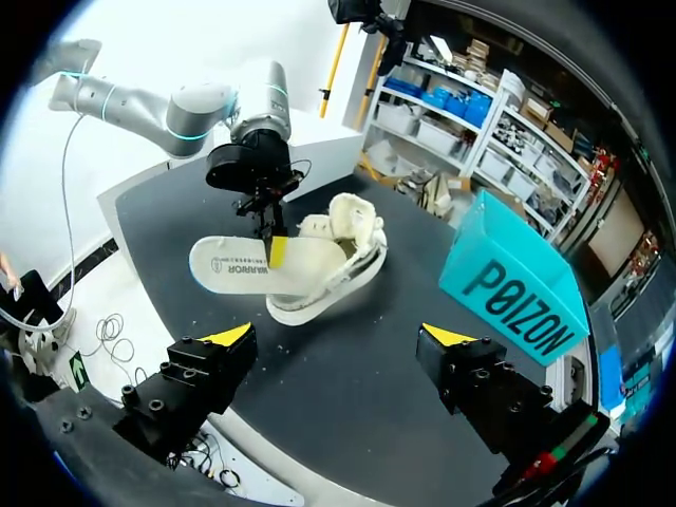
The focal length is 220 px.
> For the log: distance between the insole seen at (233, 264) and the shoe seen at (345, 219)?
19.1 cm.
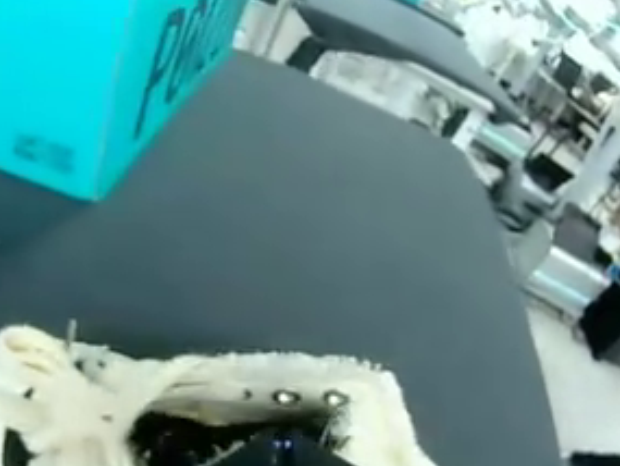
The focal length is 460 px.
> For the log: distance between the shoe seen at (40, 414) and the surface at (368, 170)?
42.2 cm.
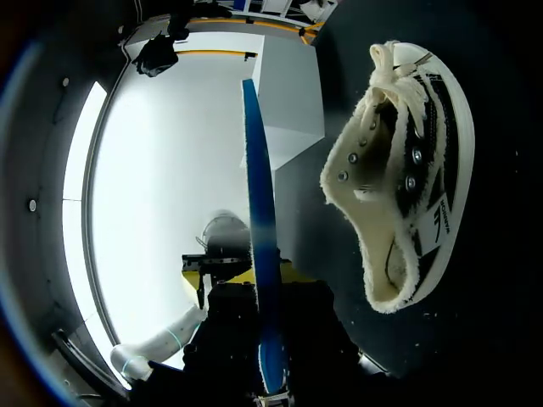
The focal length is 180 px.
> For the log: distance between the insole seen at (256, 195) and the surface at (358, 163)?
10.3 cm.
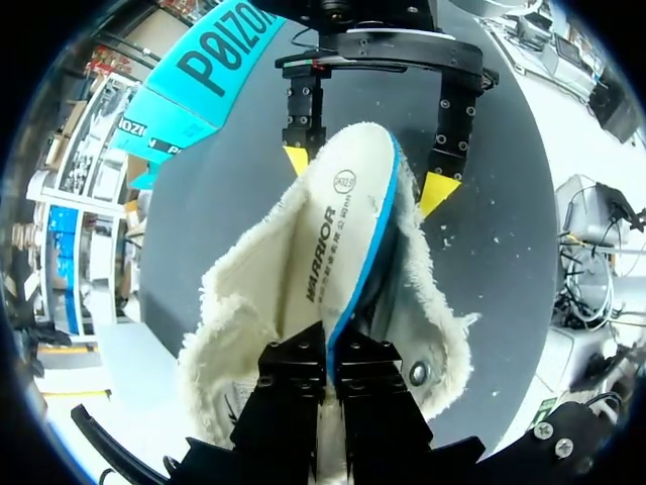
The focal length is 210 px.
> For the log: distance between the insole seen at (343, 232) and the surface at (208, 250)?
20.4 cm.
